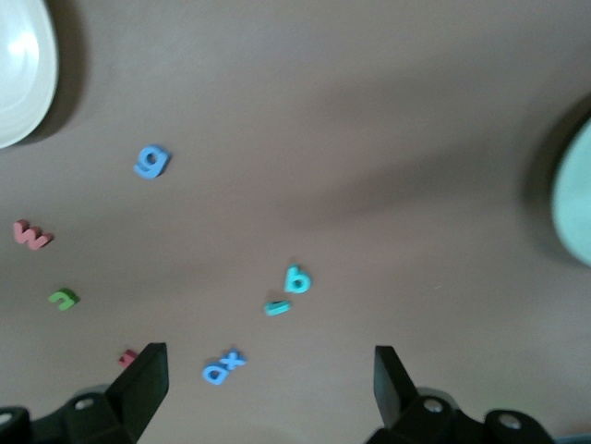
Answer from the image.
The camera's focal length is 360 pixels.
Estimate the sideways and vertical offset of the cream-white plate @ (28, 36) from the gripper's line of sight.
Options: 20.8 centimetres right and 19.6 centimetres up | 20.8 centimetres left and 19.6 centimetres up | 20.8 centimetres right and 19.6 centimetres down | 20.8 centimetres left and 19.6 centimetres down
20.8 centimetres left and 19.6 centimetres up
